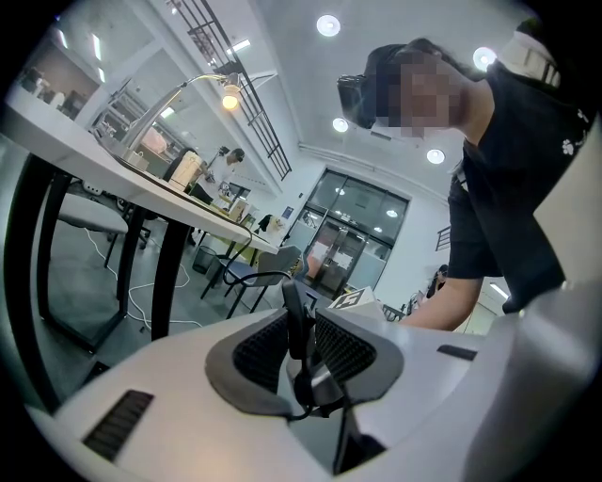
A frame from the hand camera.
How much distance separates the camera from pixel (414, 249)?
I'd say 375cm.

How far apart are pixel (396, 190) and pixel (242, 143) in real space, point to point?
About 501cm apart.

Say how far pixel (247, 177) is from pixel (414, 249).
About 614cm apart.

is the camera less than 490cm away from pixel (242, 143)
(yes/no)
Yes

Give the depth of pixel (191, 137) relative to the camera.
Pixel (191, 137) sits about 191cm away.

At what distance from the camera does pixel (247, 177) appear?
475cm.

